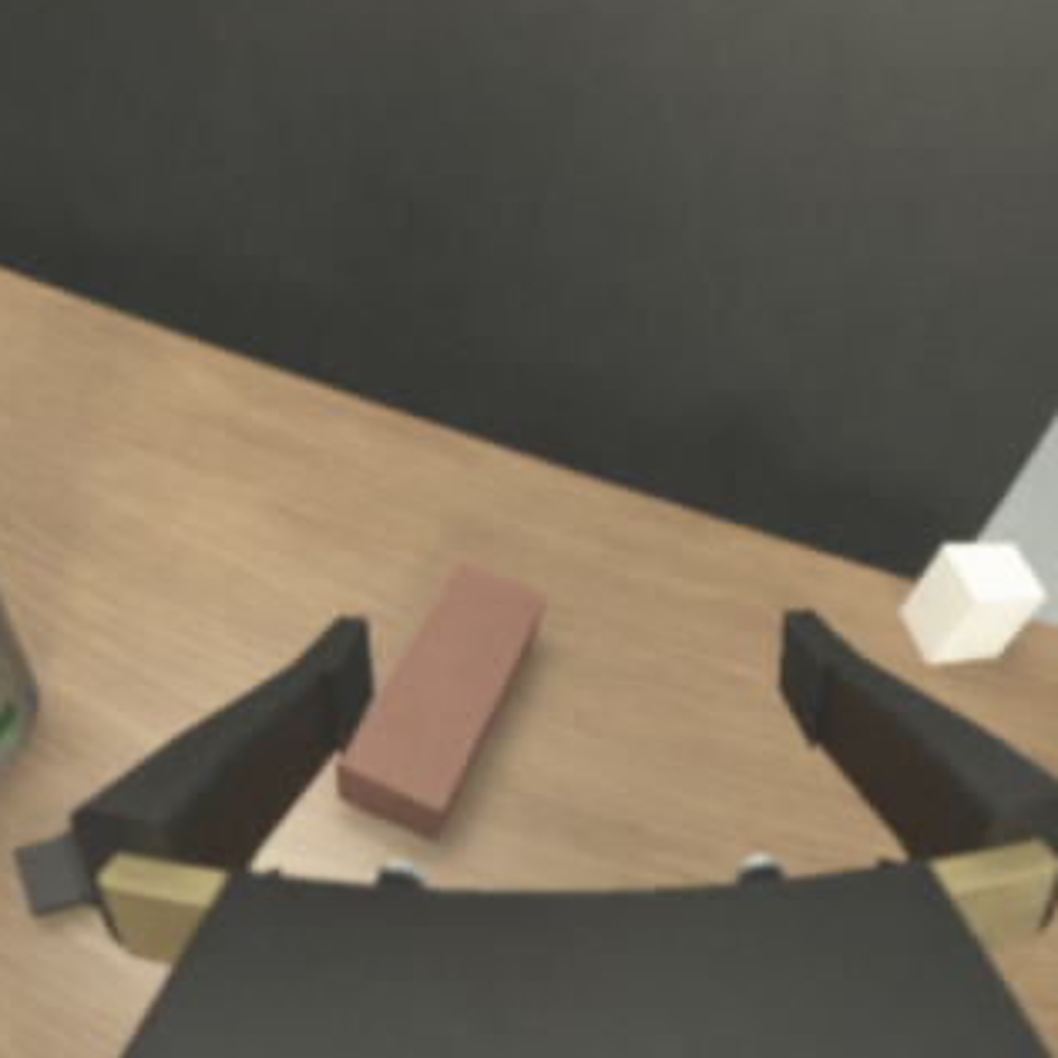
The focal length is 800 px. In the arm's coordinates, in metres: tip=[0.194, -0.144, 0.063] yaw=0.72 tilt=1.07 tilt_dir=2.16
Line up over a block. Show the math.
Block: at (441, 703)
Where the gripper would land if it went straight down: (483, 886)
Error right in the image: about -0.020 m
Error up in the image: about 0.053 m
Image right, in the arm's axes = (cos(yaw), sin(yaw)) = (cos(0.72), sin(0.72)) = (0.752, 0.659)
Image up, in the arm's axes = (-sin(yaw), cos(yaw)) = (-0.659, 0.752)
Move = error right * image right + error up * image up = -0.020 * (0.752, 0.659) + 0.053 * (-0.659, 0.752) = (-0.050, 0.027) m
Goal = tip + move = (0.194, -0.144) + (-0.050, 0.027) = (0.144, -0.117) m
Length of the move = sqrt((-0.050)^2 + 0.027^2) = 0.057 m
Lined up before the move (within 0.02 m)? 0.057 >= 0.02, so no
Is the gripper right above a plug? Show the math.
Plug: at (52, 874)
Where the gripper would land if it went straight down: (483, 886)
Error right in the image: about -0.131 m
Error up in the image: about -0.031 m
Image right, in the arm's axes = (cos(yaw), sin(yaw)) = (cos(0.72), sin(0.72)) = (0.752, 0.659)
Image up, in the arm's axes = (-sin(yaw), cos(yaw)) = (-0.659, 0.752)
Move = error right * image right + error up * image up = -0.131 * (0.752, 0.659) + (-0.031) * (-0.659, 0.752) = (-0.078, -0.110) m
Goal = tip + move = (0.194, -0.144) + (-0.078, -0.110) = (0.116, -0.254) m
Length of the move = sqrt((-0.078)^2 + (-0.110)^2) = 0.135 m
Lined up (within 0.02 m)? 0.135 >= 0.02, so no
